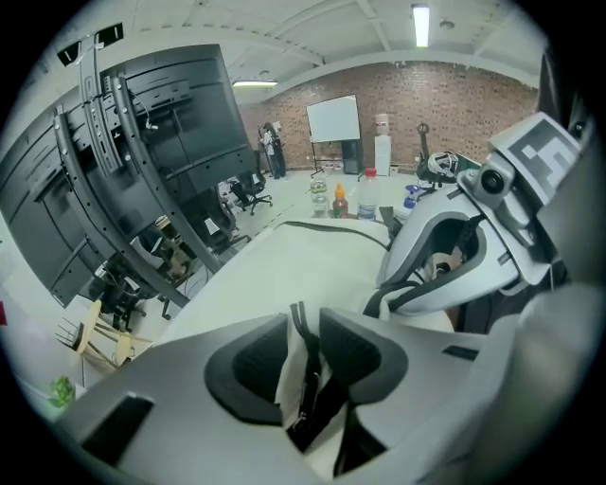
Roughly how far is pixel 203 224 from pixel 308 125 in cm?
420.5

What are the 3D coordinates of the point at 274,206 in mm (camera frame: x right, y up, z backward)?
(-588, 645, -2761)

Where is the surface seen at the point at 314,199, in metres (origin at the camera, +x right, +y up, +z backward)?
(0.044, 0.159, -0.553)

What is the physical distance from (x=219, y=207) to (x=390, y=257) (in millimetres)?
1597

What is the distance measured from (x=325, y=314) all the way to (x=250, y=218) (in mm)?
2745

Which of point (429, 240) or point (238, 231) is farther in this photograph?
point (238, 231)

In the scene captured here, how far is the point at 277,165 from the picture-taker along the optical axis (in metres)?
4.32

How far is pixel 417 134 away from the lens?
2.37 meters

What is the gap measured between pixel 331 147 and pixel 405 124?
1.94 metres

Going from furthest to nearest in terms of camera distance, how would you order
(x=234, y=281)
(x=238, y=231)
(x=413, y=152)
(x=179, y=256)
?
(x=413, y=152) > (x=238, y=231) > (x=179, y=256) > (x=234, y=281)

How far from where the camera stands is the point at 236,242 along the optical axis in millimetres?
1899

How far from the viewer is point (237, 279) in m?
0.12

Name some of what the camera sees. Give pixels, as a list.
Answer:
- black zipper strip (308,384)

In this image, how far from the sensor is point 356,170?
326.7 cm

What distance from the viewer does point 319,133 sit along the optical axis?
306.4cm

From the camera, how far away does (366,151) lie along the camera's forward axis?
3184 mm

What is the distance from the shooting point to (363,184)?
1.337 feet

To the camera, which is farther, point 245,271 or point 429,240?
point 245,271
